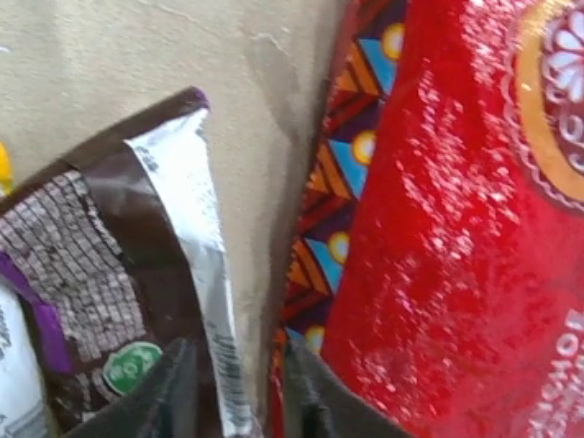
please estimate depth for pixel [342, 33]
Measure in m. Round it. 0.19 m.
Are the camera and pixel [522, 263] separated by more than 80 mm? Yep.
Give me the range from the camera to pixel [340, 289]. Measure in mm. 178 mm.
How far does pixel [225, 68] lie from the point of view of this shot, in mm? 181 mm.
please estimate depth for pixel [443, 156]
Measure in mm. 167 mm.
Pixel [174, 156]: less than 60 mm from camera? Nope.
